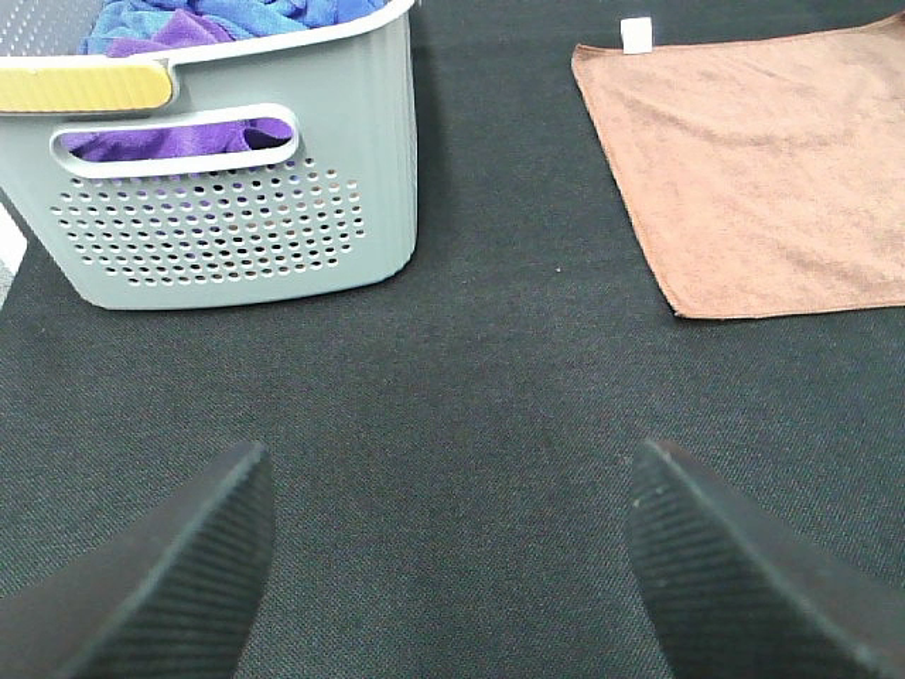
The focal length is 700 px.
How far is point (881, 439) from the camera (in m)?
0.40
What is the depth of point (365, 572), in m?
0.35
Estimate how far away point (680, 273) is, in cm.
48.0
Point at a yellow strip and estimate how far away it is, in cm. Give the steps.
Location: (84, 86)
Opposite edges: (86, 57), (86, 112)
Size in pixels = 112 - 57 = 55 px
Real size ≈ 2.5 cm
Distance from the camera = focal length × real size / size in pixels = 700 × 2.5 / 55 = 31.8 cm
